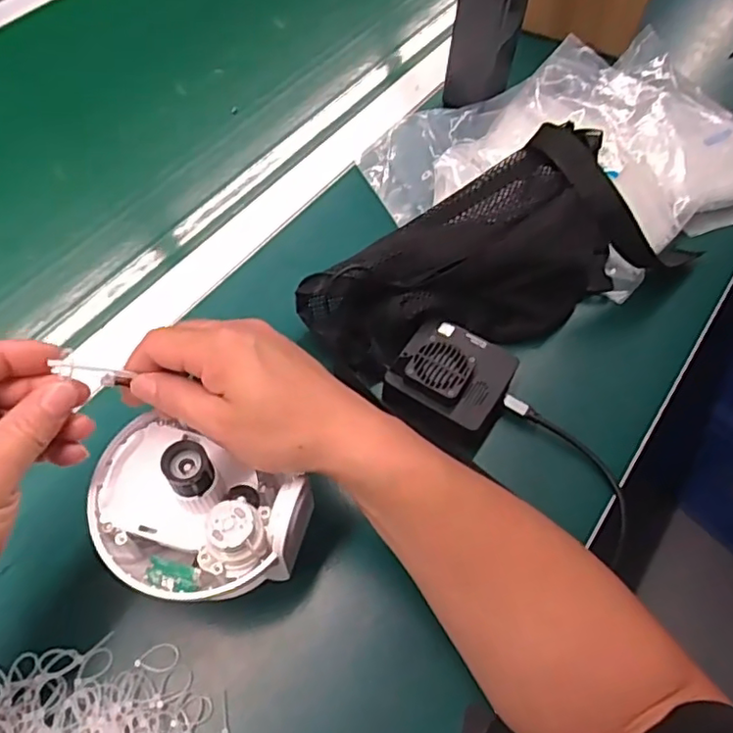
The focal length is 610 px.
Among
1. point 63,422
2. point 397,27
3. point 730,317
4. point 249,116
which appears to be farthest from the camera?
point 730,317

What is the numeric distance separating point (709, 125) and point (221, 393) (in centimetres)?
53.9

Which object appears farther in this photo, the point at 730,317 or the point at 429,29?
the point at 730,317

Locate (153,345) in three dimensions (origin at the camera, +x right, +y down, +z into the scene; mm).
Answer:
(-113, -11, 324)

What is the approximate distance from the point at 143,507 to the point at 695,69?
2.409 ft

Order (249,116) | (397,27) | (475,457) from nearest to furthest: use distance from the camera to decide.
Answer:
1. (475,457)
2. (249,116)
3. (397,27)

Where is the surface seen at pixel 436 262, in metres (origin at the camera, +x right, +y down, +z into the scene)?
(0.051, -0.076, 0.442)

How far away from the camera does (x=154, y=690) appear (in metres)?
0.356

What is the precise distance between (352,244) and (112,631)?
0.339 metres

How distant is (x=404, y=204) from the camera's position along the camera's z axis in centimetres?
55.1

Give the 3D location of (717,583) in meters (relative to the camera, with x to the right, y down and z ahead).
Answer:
(0.697, 0.430, 1.209)

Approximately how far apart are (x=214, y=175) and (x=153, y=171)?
0.193 ft

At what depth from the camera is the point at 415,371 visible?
0.419 meters

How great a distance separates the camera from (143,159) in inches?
23.18

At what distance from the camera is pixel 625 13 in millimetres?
624

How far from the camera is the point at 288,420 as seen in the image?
0.305 m

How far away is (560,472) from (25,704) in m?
0.363

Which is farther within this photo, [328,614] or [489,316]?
[489,316]

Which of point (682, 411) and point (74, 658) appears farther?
point (682, 411)

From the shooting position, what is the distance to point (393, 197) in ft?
1.817

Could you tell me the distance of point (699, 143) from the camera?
56.0 centimetres

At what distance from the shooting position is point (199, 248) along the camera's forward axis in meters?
0.537

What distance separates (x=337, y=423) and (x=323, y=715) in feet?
0.614
